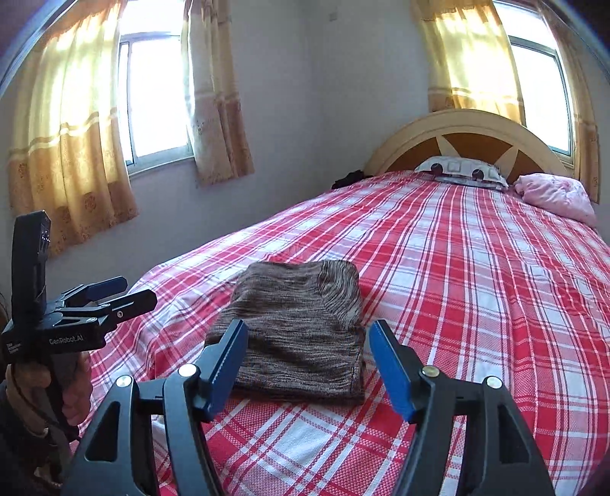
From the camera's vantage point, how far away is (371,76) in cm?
148.0

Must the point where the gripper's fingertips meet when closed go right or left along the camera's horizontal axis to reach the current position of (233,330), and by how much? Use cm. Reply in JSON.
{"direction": "left", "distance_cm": 3.7}

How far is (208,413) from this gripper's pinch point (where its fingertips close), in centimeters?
7.7

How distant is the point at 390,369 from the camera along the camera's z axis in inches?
3.49

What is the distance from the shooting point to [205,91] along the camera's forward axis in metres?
1.04

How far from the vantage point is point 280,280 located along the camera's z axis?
0.37 meters

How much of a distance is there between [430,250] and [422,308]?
209 mm

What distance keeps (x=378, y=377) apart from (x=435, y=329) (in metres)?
0.12

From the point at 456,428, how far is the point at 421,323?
0.17m

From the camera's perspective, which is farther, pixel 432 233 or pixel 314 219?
pixel 314 219

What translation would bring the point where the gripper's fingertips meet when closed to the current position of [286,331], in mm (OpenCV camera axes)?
(-26, 47, 147)

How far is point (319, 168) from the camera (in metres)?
2.20

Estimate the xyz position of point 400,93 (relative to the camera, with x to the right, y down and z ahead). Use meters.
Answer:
(0.757, -1.371, 1.427)

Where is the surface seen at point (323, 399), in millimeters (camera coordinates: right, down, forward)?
(18, 145, 218)

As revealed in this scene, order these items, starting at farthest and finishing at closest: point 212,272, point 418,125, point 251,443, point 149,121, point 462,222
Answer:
point 418,125
point 149,121
point 462,222
point 212,272
point 251,443

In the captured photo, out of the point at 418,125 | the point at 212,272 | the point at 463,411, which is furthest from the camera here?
the point at 418,125

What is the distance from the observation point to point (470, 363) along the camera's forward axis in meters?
0.22

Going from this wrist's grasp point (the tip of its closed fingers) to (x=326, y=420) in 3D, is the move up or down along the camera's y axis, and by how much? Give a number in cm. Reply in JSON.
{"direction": "down", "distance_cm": 12.2}

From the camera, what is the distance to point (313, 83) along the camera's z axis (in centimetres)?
181.0

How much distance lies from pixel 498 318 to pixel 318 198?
934 mm

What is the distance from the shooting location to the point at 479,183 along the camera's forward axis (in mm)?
1070

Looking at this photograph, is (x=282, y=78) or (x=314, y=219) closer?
(x=314, y=219)

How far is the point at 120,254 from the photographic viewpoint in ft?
3.24

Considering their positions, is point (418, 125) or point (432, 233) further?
point (418, 125)

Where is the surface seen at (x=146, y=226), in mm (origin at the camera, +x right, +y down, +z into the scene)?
(-911, -204, 1089)

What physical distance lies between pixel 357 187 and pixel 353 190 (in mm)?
69

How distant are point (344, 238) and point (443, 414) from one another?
561 mm
